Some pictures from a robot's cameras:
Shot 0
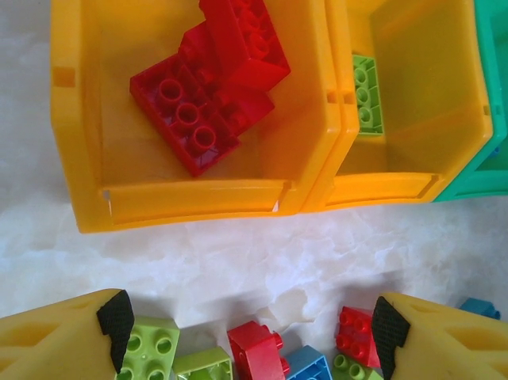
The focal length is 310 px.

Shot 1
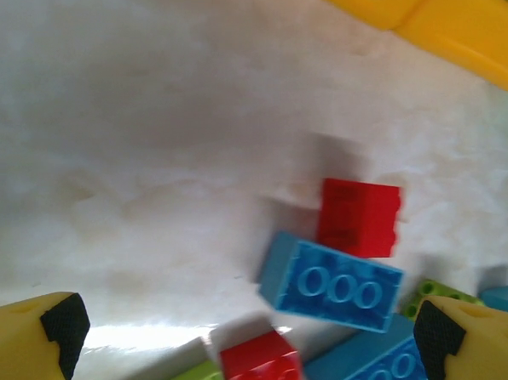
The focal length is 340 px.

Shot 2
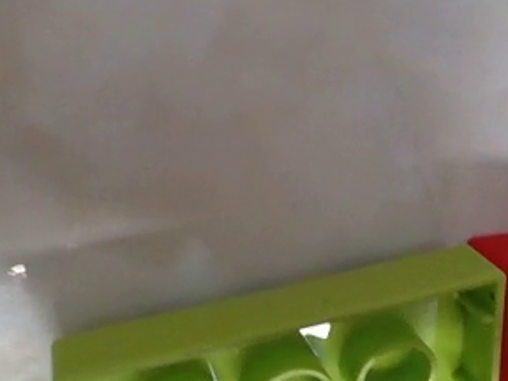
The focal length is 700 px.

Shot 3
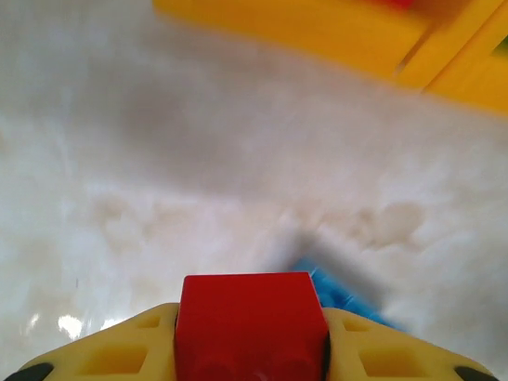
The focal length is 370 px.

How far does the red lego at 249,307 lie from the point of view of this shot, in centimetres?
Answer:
7.9 centimetres
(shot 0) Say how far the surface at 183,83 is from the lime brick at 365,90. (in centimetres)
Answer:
14.6 centimetres
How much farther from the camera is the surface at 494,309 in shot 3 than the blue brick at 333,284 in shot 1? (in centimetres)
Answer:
7.2 centimetres
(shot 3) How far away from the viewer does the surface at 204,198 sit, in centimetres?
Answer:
18.1 centimetres
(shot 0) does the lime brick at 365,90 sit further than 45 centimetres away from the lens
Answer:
no
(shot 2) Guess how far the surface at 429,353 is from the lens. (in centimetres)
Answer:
10.5 centimetres
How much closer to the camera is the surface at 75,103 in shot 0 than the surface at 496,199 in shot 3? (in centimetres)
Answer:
10.5 centimetres
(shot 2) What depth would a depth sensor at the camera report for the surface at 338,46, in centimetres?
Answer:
9.6 centimetres
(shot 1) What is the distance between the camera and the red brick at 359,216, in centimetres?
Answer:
14.3 centimetres
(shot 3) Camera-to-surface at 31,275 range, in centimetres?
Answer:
17.0 centimetres
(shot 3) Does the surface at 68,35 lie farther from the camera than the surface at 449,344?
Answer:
no
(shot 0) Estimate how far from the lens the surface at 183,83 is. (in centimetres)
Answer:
18.1 centimetres
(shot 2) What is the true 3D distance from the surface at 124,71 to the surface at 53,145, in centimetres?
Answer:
1.3 centimetres
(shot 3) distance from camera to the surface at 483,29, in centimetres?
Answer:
13.7 centimetres
